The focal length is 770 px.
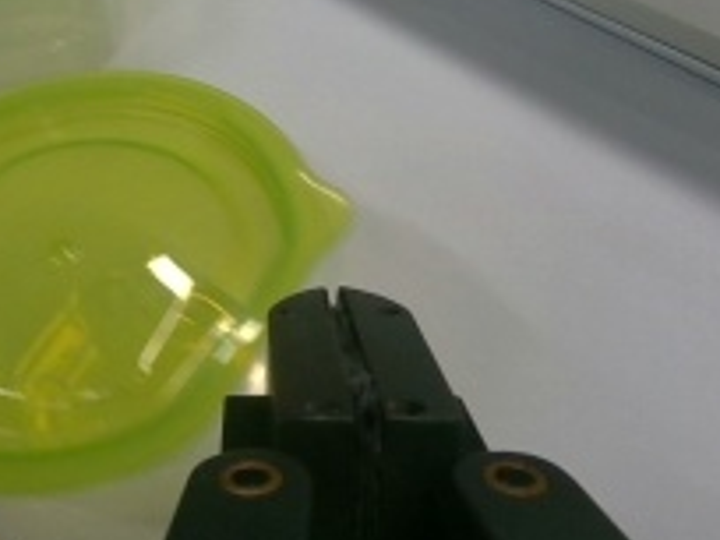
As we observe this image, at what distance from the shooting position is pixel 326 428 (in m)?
0.077

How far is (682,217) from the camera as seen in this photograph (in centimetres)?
23.0

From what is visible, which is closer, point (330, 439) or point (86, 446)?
point (330, 439)

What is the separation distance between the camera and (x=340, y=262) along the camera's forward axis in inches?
8.89

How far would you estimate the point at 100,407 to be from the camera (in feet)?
0.444

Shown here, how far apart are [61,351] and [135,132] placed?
0.185 feet

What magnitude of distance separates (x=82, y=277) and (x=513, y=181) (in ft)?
0.448

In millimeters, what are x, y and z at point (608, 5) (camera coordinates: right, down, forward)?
(81, -87, 268)

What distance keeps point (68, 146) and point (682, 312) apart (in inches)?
6.36

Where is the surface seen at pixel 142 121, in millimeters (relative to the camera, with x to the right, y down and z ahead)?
(-50, -34, 175)

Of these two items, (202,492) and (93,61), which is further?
(93,61)

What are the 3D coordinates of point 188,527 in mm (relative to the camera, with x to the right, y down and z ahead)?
(-14, 22, 63)

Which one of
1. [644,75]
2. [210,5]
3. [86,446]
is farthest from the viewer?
[210,5]

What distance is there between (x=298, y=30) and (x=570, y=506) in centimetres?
24.9

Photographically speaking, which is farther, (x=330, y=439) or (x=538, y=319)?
(x=538, y=319)

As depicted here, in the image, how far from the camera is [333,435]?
7.8 centimetres

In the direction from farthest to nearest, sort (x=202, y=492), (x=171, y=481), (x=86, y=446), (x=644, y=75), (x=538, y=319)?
(x=644, y=75) → (x=538, y=319) → (x=171, y=481) → (x=86, y=446) → (x=202, y=492)

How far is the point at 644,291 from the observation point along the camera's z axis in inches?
8.49

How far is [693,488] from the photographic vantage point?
184 mm

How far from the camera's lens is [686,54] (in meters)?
0.259

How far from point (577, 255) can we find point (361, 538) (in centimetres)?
16.0

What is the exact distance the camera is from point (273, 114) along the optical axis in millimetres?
263
